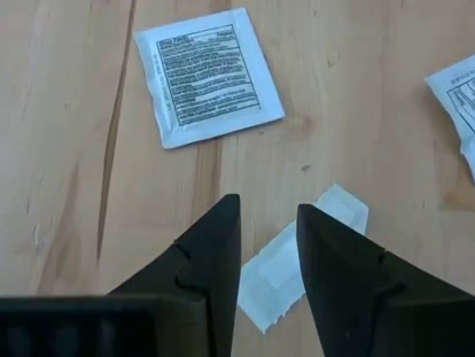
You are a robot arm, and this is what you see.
Jaw opening for the white printed packet near [213, 93]? Answer in metres.
0.051 m
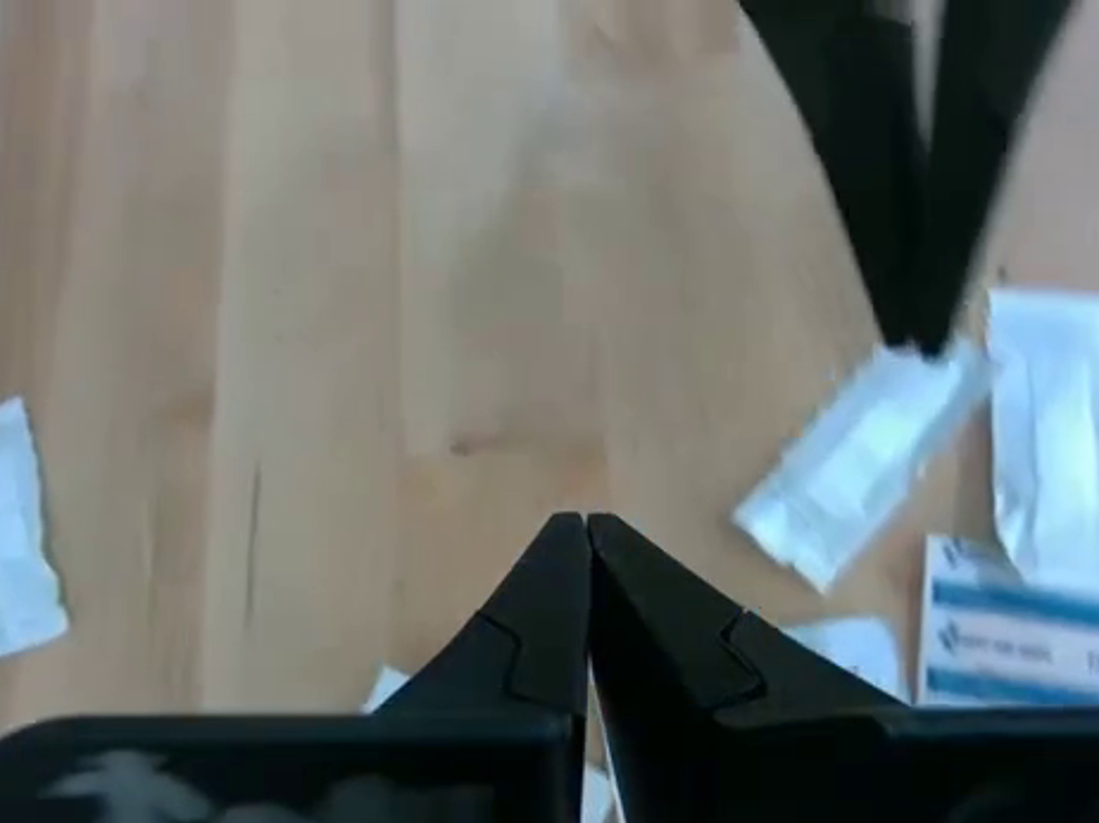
Jaw opening for the small pale packet near [829, 498]? Answer in metres.
0.021 m
